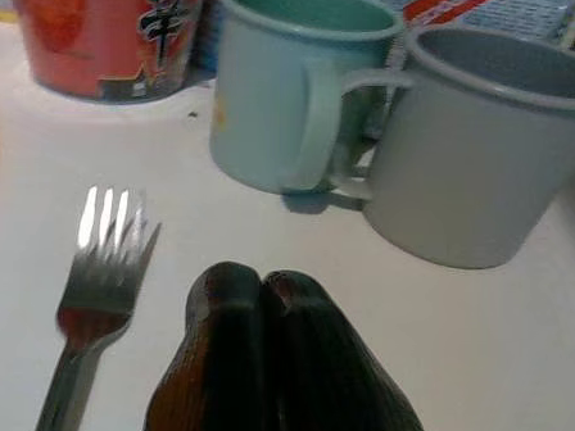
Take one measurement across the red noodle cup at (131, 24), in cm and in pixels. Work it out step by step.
True span ≈ 10.4 cm
Edge pixels: (19, 24), (197, 24)
Apparent span = 197 - 19 = 178 px
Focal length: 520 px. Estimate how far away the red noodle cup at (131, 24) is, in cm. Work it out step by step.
Distance from the camera = focal length × true span / apparent span = 520 × 10.4 / 178 = 30.4 cm
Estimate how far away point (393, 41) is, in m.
0.228
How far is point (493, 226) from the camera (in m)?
0.216
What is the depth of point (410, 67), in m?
0.210
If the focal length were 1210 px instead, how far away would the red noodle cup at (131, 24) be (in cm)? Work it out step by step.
Distance from the camera = focal length × true span / apparent span = 1210 × 10.4 / 178 = 70.7 cm
